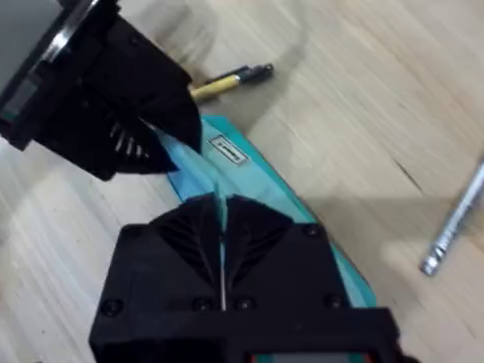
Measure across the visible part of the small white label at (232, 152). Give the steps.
Actual size: about 3.2 cm
Edges: (214, 137), (243, 162)
Size in pixels = sqrt((243 - 214)^2 + (162 - 137)^2) = 38 px
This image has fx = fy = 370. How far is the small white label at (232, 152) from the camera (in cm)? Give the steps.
Depth = focal length * actual size / size in pixels = 370 * 3.2 / 38 = 31.2 cm
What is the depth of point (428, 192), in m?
0.302
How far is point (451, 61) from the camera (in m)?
0.306
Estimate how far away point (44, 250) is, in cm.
37.5
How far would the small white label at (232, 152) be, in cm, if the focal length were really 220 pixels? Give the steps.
Depth = focal length * actual size / size in pixels = 220 * 3.2 / 38 = 18.5 cm
